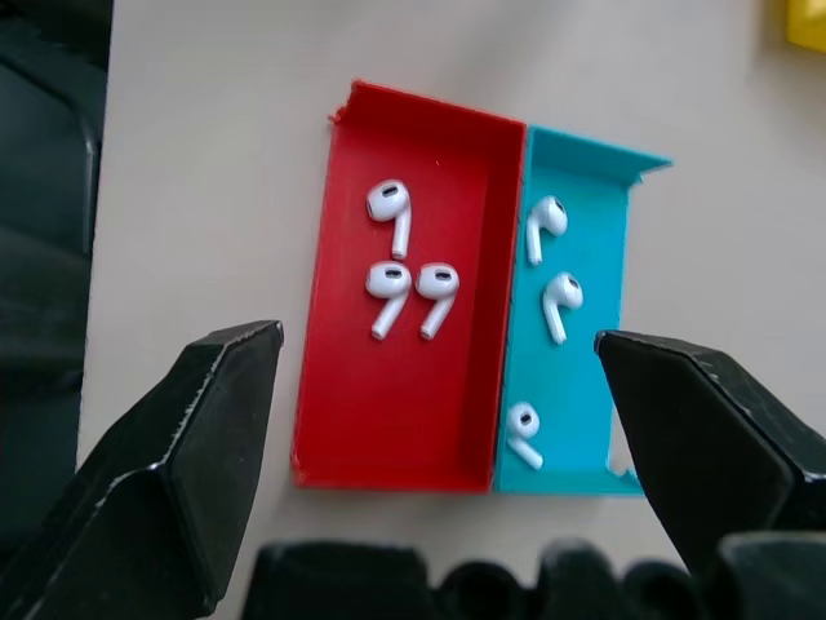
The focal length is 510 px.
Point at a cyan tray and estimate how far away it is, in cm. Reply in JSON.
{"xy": [586, 258], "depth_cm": 24.1}
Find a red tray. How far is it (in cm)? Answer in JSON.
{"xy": [329, 389], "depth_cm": 20.5}
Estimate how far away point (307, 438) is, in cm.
20.1
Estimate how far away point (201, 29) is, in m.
0.202
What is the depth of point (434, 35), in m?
0.229
